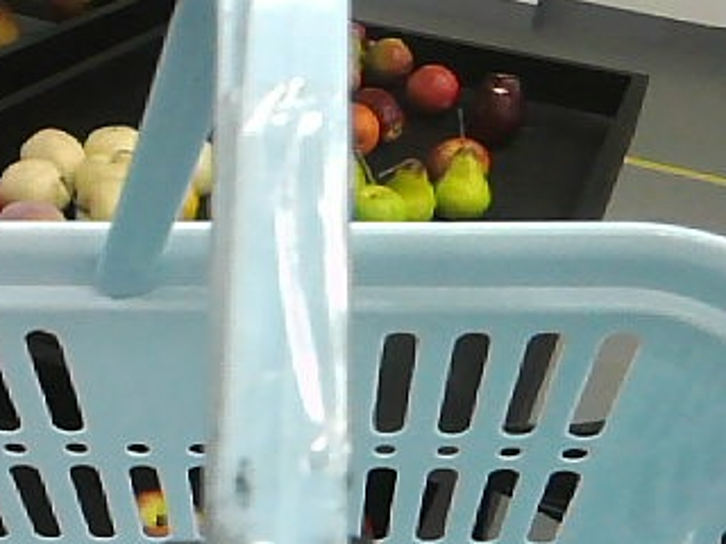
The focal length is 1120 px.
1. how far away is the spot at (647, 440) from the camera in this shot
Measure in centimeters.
28.3
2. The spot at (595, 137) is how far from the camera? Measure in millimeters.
1774
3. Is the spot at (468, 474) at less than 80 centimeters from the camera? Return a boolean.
true
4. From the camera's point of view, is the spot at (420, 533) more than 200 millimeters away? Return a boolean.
true
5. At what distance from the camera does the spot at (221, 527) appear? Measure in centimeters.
9.7
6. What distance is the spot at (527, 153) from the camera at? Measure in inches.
66.0
